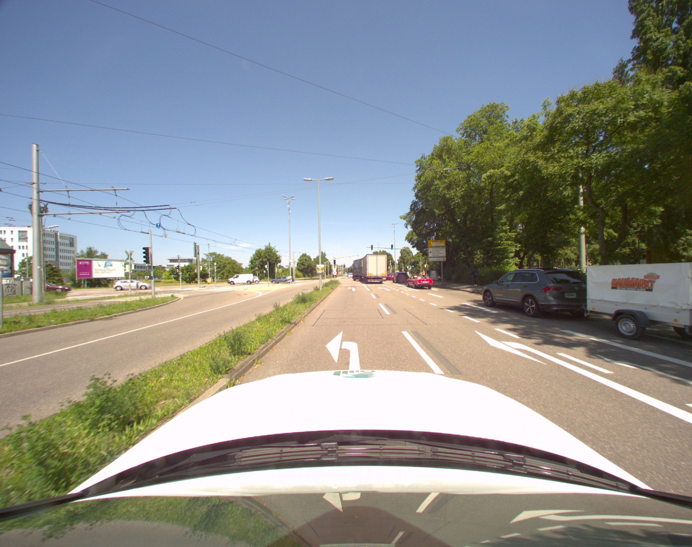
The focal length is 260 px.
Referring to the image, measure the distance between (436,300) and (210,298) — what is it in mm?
15434

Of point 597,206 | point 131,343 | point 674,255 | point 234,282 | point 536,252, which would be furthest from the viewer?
point 234,282

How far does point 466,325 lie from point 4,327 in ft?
46.9

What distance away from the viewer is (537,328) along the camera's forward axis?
6944 millimetres

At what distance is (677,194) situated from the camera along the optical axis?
1135 centimetres

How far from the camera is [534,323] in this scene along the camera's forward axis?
750 cm

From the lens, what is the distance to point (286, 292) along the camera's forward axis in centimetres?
2109

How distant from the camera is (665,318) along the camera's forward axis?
5.26 m

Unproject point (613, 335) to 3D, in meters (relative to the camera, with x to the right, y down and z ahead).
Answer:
(6.12, 1.46, 6.04)

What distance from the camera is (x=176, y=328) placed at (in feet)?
25.8

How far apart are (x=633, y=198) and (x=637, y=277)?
11241 millimetres

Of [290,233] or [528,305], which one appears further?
[290,233]

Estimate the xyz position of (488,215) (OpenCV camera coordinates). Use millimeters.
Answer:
(12562, -5051, 23564)

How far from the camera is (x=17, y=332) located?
7.96 m

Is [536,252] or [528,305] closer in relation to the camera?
[528,305]

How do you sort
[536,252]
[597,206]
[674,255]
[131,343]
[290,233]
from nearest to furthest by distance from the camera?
1. [131,343]
2. [597,206]
3. [536,252]
4. [674,255]
5. [290,233]

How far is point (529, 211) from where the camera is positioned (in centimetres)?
1612

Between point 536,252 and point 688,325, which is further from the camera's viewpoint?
point 536,252

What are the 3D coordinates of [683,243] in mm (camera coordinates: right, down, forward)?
(28293, -2411, 22024)

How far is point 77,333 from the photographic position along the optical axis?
775cm

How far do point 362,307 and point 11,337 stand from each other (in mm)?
11143

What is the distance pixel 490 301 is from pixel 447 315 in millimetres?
3473

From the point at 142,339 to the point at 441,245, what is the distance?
32.7 metres
